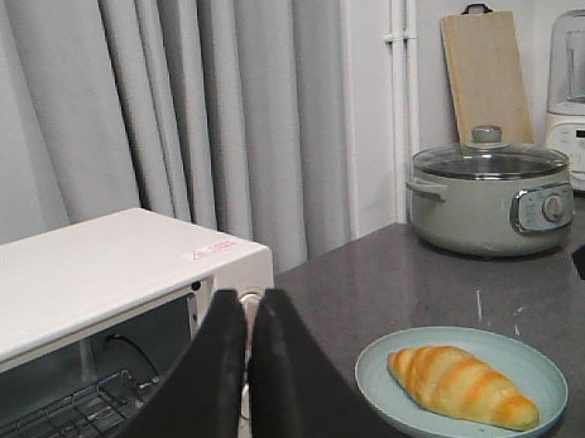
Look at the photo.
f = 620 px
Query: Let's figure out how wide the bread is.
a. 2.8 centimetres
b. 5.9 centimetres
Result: b.
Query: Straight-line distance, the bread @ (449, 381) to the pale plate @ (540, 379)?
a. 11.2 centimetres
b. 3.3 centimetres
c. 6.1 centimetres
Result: a.
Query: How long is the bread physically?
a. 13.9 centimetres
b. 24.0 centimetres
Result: a.
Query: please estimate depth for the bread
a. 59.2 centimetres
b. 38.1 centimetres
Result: a.
